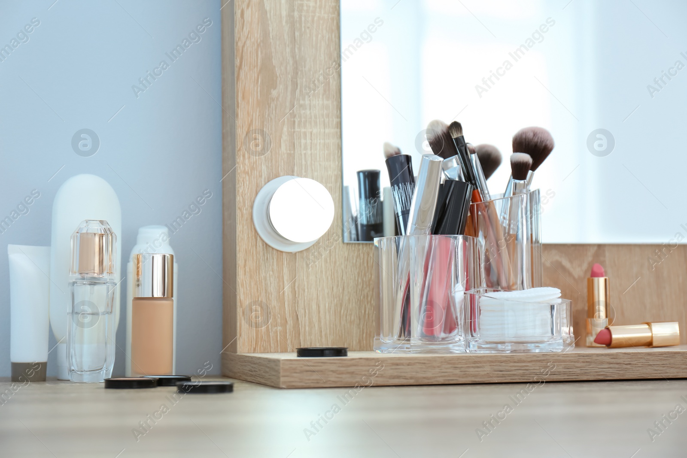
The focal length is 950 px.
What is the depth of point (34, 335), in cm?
71.7
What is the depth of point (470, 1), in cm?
88.1
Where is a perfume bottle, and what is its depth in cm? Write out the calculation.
Pixel: (91, 302)
Edges: (89, 382), (94, 219)
Apparent span = √((94 - 89)² + (382 - 219)²) = 163 px
Actual span ≈ 11.9 cm
Distance from the camera = focal length × actual span / apparent span = 950 × 11.9 / 163 = 69.4 cm
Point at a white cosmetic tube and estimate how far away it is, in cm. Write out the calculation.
Pixel: (29, 310)
Edges: (29, 246), (29, 380)
Apparent span = 380 - 246 = 134 px
Actual span ≈ 10.2 cm
Distance from the camera = focal length × actual span / apparent span = 950 × 10.2 / 134 = 72.3 cm
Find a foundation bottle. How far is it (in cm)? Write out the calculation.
Pixel: (152, 315)
Edges: (150, 374), (153, 253)
Apparent span = √((153 - 150)² + (374 - 253)²) = 121 px
Actual span ≈ 9.0 cm
Distance from the camera = focal length × actual span / apparent span = 950 × 9.0 / 121 = 70.7 cm
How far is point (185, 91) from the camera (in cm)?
83.8
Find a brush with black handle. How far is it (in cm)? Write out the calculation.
Pixel: (483, 217)
Edges: (454, 121), (503, 288)
Apparent span = √((503 - 454)² + (288 - 121)²) = 174 px
Actual span ≈ 14.2 cm
Distance from the camera = focal length × actual span / apparent span = 950 × 14.2 / 174 = 77.5 cm
